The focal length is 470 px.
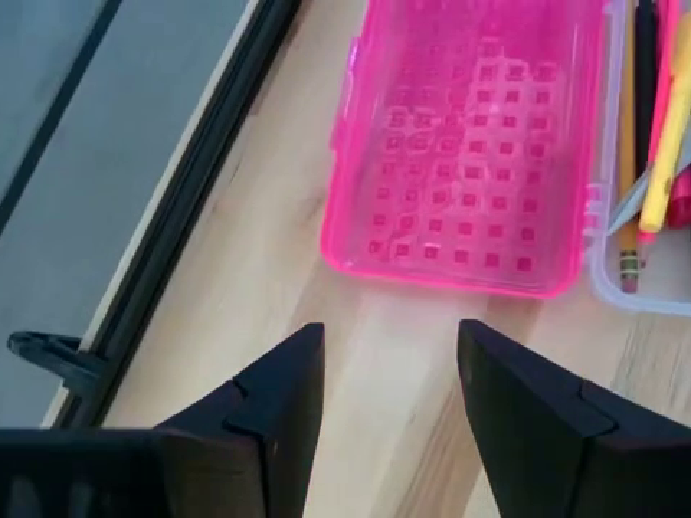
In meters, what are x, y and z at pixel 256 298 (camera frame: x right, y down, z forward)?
(-0.056, 0.025, 0.296)

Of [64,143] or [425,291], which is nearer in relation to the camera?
[425,291]

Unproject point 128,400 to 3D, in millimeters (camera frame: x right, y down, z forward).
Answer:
(-141, 92, 303)

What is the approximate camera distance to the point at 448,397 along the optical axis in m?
0.249

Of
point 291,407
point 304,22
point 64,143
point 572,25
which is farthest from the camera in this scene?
point 64,143

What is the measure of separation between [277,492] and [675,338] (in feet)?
0.768

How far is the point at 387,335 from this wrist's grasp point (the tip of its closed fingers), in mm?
160

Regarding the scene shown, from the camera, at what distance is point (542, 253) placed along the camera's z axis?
0.250 meters

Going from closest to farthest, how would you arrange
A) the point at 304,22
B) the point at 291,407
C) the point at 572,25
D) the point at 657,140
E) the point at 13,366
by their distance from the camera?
1. the point at 291,407
2. the point at 657,140
3. the point at 572,25
4. the point at 304,22
5. the point at 13,366

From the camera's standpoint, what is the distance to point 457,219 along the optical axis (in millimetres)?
271

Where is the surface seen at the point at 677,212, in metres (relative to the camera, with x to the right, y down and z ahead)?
(0.166, -0.023, 0.229)

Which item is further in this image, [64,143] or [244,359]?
[64,143]

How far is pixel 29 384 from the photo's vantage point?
3.596 feet

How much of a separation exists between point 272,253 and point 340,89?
12.2 cm

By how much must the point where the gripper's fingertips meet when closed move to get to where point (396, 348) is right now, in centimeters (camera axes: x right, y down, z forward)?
(1.7, 3.1, 15.4)

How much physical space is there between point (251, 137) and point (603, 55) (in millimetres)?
225

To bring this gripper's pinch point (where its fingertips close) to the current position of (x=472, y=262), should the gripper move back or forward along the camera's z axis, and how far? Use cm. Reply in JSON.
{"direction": "forward", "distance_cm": 15.1}

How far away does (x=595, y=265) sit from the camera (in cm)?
22.9

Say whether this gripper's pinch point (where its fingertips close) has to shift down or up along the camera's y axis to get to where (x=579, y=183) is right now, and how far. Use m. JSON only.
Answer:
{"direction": "up", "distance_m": 0.059}

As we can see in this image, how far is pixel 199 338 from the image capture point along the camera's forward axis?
0.301m

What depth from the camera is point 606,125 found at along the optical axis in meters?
0.244

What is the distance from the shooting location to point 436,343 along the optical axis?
0.846 ft

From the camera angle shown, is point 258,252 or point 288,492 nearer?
point 288,492

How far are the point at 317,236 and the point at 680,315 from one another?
7.90 inches

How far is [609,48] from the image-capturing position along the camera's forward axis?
263mm
